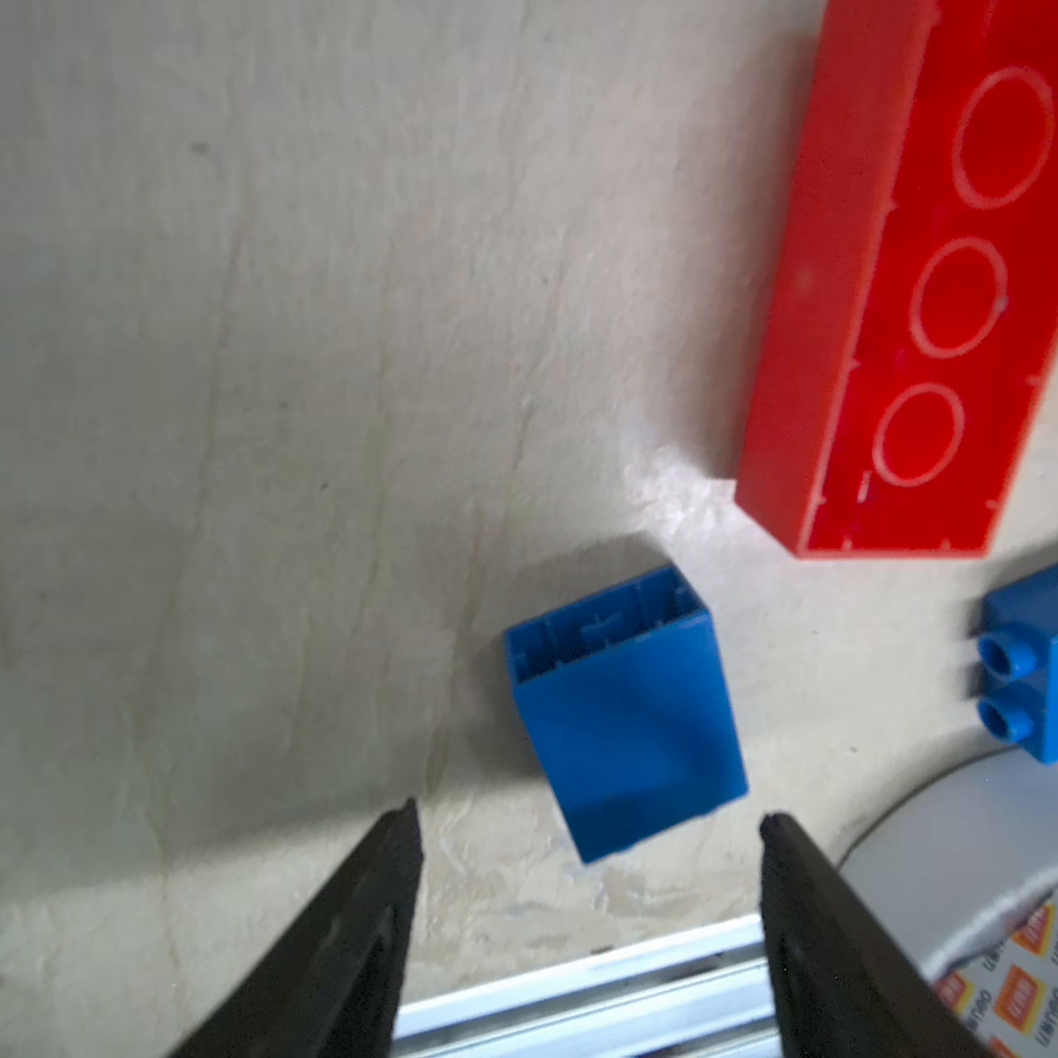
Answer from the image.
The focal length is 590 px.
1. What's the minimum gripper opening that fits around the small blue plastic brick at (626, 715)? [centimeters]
3.2 centimeters
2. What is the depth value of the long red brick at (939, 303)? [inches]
3.0 inches
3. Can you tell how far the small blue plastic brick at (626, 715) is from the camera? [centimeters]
9.3 centimeters
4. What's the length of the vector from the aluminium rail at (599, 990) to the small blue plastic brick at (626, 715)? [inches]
3.3 inches
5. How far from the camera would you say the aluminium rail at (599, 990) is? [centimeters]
13.7 centimeters
